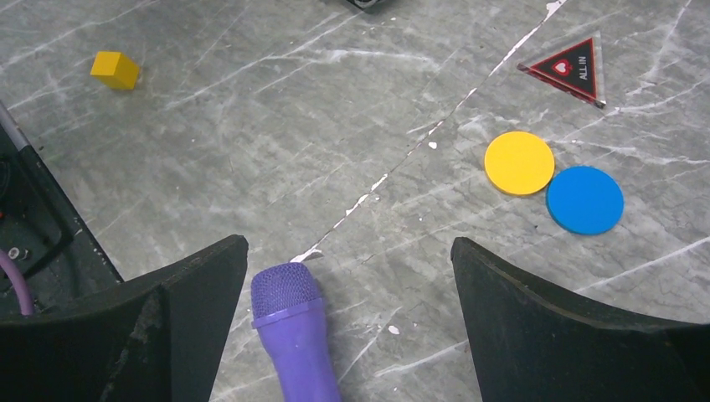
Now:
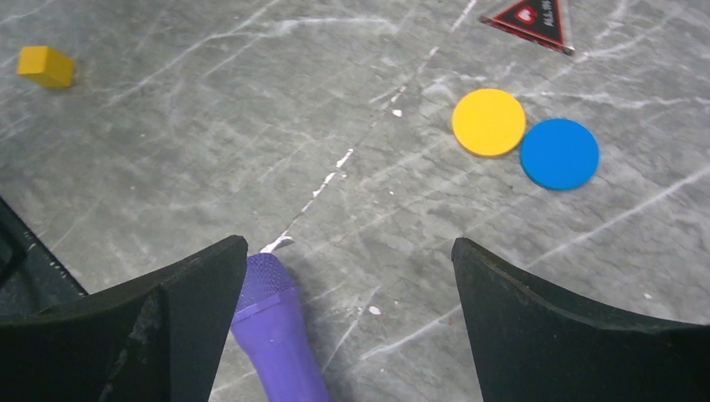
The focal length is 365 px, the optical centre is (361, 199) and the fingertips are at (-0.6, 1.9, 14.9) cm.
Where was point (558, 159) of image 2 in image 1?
[583, 204]
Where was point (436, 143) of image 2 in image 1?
[467, 177]
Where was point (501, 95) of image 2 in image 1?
[532, 138]
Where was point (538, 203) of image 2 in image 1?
[561, 245]
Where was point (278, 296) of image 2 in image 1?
[307, 305]
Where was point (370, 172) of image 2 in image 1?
[402, 197]
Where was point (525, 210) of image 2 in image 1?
[547, 250]
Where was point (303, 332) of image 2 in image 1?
[324, 342]
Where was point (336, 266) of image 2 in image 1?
[361, 283]
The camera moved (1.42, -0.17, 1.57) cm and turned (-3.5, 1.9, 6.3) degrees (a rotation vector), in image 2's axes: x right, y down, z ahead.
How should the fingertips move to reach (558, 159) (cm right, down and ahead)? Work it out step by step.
Same point in image 1: (583, 204)
Lens distortion: small
Corrected for the turn = (583, 204) rotated by (3.5, -1.9, -6.3) degrees = (565, 158)
Shift in x = 565 − 558 = 7 px, too small to triangulate
Depth ≈ 24.3 cm
Right of the camera = (x − centre x) × depth ÷ focal length = (558 − 361) × 24.3 ÷ 365 = 13.1 cm
Down from the camera = (y − centre y) × depth ÷ focal length = (159 − 199) × 24.3 ÷ 365 = -2.7 cm
From the fingertips = (right, down, depth) − fingertips = (13.1, -2.7, 24.3) − (-0.6, 1.9, 14.9) = (13.7, -4.6, 9.4) cm
Is that point where the fingertips would close? no
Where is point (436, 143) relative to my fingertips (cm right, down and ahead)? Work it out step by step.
Same point in image 1: (467, 177)
Lens distortion: small
Corrected for the turn = (467, 177) rotated by (3.5, -1.9, -6.3) degrees = (450, 144)
Shift in x = 450 − 436 = 14 px
Pixels from centre = 450 − 361 = 89 px
Depth = (focal length × move right − pixels from centre × move ahead) ÷ shift = (365 × 1.42 − 89 × 1.57) ÷ 14 = (518.3 − 139.73) ÷ 14 = 378.57 ÷ 14 = 27.0 cm
Right of the camera = (x − centre x) × depth ÷ focal length = (436 − 361) × 27.0 ÷ 365 = 5.5 cm
Down from the camera = (y − centre y) × depth ÷ focal length = (143 − 199) × 27.0 ÷ 365 = -4.1 cm
From the fingertips = (right, down, depth) − fingertips = (5.5, -4.1, 27.0) − (-0.6, 1.9, 14.9) = (6.1, -6.0, 12.1) cm
Is that point where the fingertips would close? no
